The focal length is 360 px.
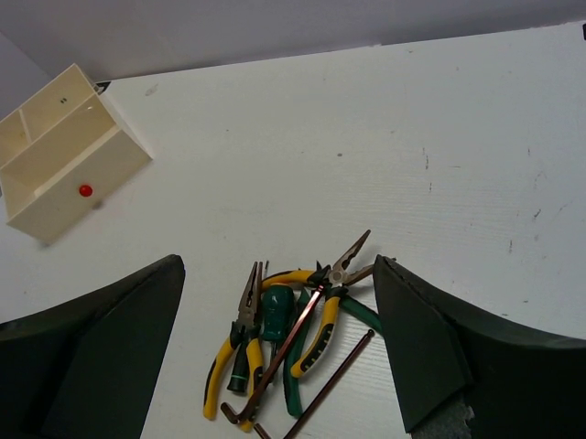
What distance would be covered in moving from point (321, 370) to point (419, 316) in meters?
0.28

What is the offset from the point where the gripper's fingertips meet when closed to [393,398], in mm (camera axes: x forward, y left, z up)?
(167, -95, -138)

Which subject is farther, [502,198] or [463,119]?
[463,119]

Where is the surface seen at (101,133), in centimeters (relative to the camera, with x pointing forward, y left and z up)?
(69.4, 37.5, 17.8)

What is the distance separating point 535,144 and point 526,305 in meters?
0.18

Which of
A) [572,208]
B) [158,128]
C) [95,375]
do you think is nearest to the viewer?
[95,375]

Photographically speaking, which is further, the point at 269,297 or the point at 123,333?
the point at 269,297

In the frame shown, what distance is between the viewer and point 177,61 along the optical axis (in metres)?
0.72

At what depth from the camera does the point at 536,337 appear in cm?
7.0

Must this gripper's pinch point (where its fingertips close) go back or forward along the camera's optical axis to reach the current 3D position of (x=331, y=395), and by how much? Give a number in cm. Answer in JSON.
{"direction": "forward", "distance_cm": 18.5}

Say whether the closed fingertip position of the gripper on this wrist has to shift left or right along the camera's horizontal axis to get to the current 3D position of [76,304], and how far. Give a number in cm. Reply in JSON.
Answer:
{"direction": "left", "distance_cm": 5.0}

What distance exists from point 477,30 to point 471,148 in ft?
0.74

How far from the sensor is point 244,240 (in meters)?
0.46

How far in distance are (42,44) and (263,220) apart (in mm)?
712

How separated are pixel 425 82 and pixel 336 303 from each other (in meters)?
0.34

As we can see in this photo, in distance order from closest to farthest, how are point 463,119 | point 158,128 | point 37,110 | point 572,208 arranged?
point 572,208 < point 463,119 < point 158,128 < point 37,110

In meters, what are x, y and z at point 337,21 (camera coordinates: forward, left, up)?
(0.559, -0.069, 0.320)

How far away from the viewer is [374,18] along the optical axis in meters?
0.54

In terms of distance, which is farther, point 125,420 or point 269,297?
point 269,297

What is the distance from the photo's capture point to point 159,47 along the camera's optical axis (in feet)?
2.30

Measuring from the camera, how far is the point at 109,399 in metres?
0.09

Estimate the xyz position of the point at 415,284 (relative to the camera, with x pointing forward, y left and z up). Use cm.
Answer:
(11.0, -3.8, -1.8)

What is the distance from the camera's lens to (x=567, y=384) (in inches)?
1.95

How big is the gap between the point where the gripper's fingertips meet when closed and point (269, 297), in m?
0.23

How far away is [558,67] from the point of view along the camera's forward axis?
16.82 inches

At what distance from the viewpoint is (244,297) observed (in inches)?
15.32

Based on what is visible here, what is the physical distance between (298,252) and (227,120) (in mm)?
294
